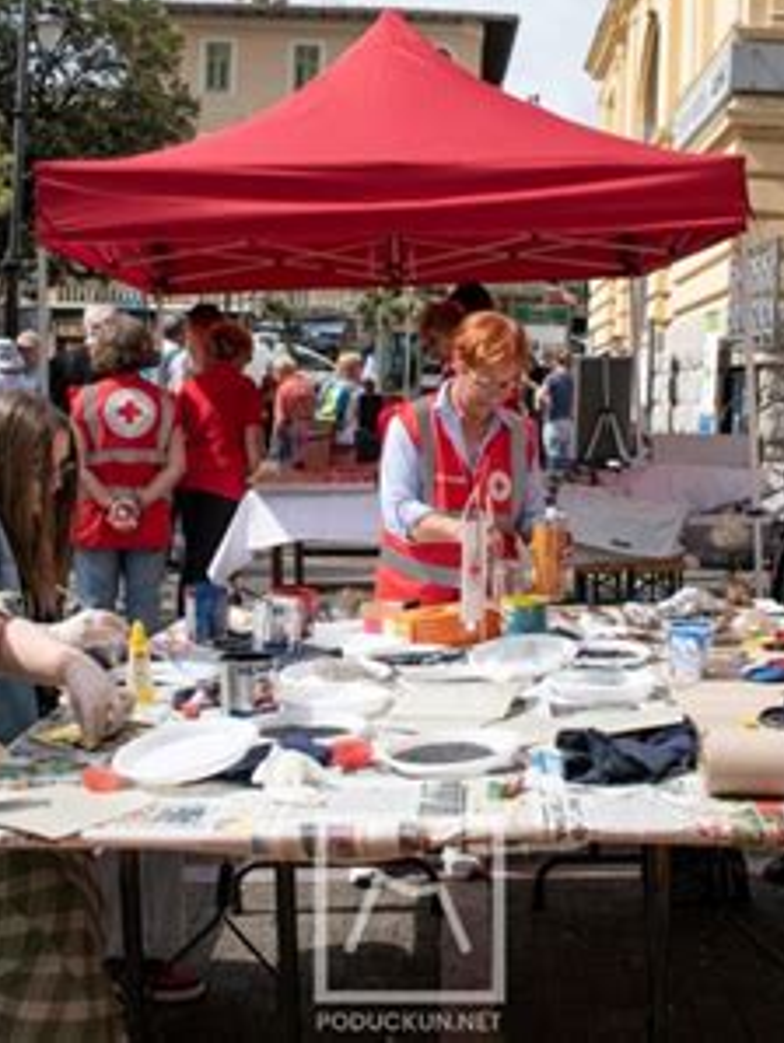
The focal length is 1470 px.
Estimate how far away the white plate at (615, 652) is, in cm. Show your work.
Opposite edges: (574, 654), (656, 656)
Actual size: about 20.2 cm
Size in pixels = sqrt((656 - 574)^2 + (656 - 654)^2) = 82 px
Distance = focal length * actual size / size in pixels = 1470 * 20.2 / 82 = 362.1 cm
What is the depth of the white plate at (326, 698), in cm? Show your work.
Opposite edges: (275, 697), (391, 700)
Actual size: about 24.4 cm
Size in pixels = sqrt((391 - 275)^2 + (700 - 697)^2) = 116 px
Distance = focal length * actual size / size in pixels = 1470 * 24.4 / 116 = 309.2 cm
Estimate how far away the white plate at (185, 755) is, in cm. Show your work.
Opposite edges: (111, 764), (261, 740)
Actual size: about 27.5 cm
Size in pixels = sqrt((261 - 111)^2 + (764 - 740)^2) = 152 px
Distance = focal length * actual size / size in pixels = 1470 * 27.5 / 152 = 266.0 cm
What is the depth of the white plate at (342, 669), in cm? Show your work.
Opposite edges: (280, 668), (393, 673)
Actual size: about 25.7 cm
Size in pixels = sqrt((393 - 280)^2 + (673 - 668)^2) = 113 px
Distance = focal length * actual size / size in pixels = 1470 * 25.7 / 113 = 334.3 cm
